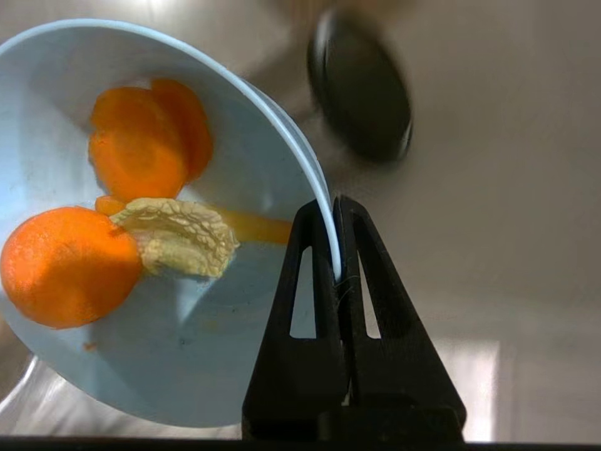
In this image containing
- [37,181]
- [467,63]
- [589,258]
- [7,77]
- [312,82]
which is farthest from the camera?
[467,63]

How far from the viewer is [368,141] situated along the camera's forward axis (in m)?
0.53

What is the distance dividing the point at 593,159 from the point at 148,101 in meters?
0.42

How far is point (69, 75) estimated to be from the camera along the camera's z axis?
130mm

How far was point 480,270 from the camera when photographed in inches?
17.11

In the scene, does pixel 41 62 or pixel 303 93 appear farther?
pixel 303 93

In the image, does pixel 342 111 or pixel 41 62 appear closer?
pixel 41 62

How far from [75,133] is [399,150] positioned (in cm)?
50.2

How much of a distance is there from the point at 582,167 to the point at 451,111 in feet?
0.67

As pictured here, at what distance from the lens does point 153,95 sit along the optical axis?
0.15 m

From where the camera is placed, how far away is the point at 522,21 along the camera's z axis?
54.0 cm

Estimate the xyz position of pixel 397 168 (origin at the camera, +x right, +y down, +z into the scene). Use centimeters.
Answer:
(14.3, -8.4, 59.5)

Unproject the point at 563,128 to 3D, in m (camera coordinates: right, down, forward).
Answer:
(0.283, -0.105, 0.432)

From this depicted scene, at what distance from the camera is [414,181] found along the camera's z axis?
0.56 meters

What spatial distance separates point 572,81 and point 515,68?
8.1cm

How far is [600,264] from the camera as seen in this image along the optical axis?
1.160 ft

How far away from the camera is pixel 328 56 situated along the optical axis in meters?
0.50

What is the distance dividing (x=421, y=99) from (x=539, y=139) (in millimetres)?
217

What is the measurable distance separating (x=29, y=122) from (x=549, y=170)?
0.46 meters

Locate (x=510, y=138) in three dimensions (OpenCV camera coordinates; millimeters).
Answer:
(248, -102, 476)

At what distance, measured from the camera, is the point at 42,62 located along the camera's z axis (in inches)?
4.72

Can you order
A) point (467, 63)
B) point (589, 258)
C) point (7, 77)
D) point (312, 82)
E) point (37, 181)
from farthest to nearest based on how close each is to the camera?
1. point (467, 63)
2. point (312, 82)
3. point (589, 258)
4. point (37, 181)
5. point (7, 77)

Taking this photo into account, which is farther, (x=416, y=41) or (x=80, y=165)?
(x=416, y=41)
